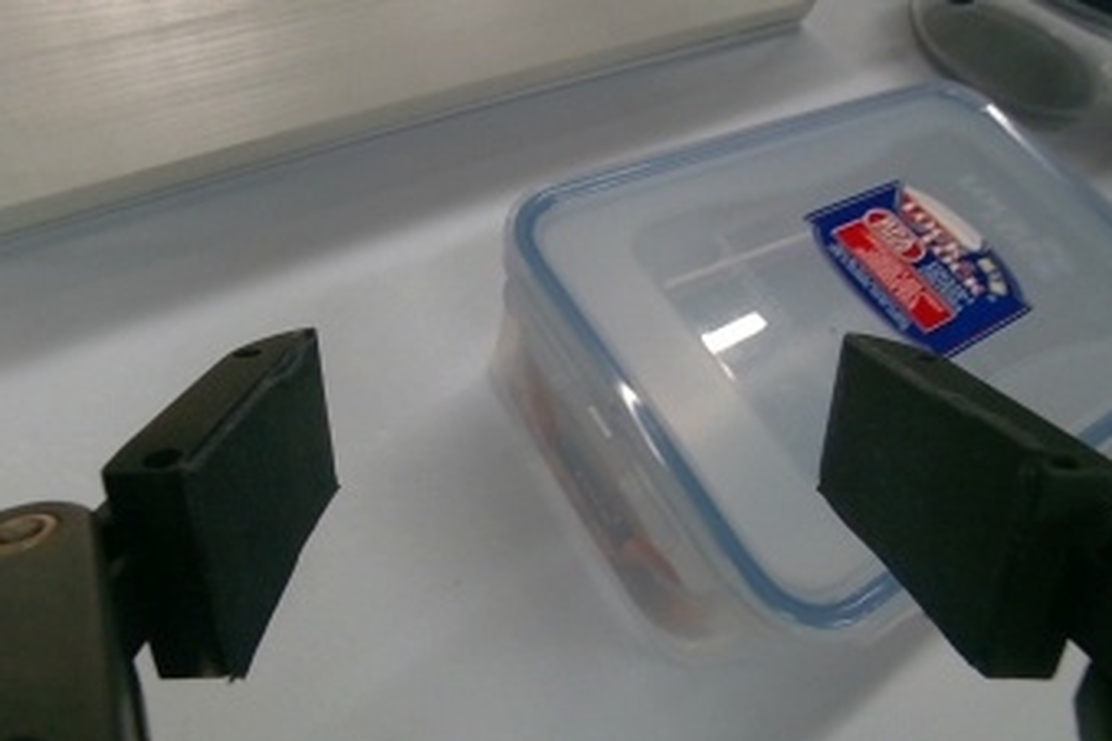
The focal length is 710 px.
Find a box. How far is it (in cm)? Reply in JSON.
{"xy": [877, 218], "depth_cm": 19.4}
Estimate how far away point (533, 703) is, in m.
0.180
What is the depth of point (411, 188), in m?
0.264
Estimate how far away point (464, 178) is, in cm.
27.2
